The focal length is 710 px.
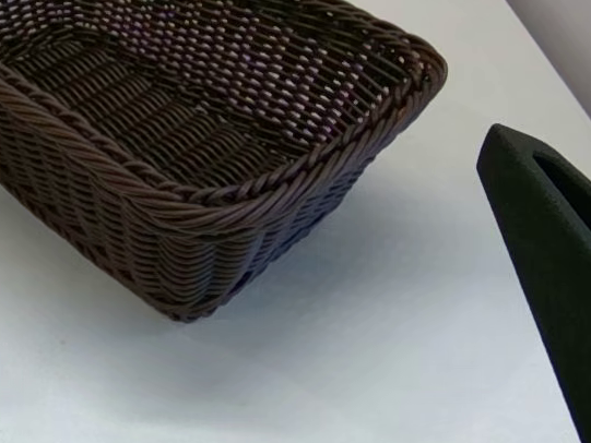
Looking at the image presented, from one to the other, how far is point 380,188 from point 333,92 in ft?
0.239

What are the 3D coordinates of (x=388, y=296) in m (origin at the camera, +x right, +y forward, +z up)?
(0.049, 0.425, -0.042)

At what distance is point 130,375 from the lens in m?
0.335

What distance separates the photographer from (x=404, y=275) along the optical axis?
1.447 feet

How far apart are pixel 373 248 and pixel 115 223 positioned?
0.177 metres

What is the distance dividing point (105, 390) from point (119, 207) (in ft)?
0.284

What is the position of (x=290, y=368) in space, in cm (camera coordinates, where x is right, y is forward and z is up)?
(-0.4, 36.7, -7.3)

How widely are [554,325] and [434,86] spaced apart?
30.9 centimetres

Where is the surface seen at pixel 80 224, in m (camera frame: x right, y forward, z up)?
(-0.112, 0.360, -0.002)

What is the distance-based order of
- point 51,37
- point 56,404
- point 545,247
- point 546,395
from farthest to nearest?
point 51,37
point 546,395
point 56,404
point 545,247

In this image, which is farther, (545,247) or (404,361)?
(404,361)

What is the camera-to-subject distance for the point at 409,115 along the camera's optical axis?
388 mm

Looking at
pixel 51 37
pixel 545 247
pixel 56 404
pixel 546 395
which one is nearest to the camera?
pixel 545 247

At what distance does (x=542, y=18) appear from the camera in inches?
29.66

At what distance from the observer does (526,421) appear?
15.15 inches

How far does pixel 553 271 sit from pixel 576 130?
533mm

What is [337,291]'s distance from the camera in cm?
41.7

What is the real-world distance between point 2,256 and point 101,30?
10.05 inches

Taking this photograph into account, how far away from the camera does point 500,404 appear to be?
15.31 inches

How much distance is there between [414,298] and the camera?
42.9 cm

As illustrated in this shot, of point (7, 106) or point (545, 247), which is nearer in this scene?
point (545, 247)

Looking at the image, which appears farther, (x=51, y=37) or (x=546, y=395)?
(x=51, y=37)

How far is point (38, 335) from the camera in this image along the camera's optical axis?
13.18 inches
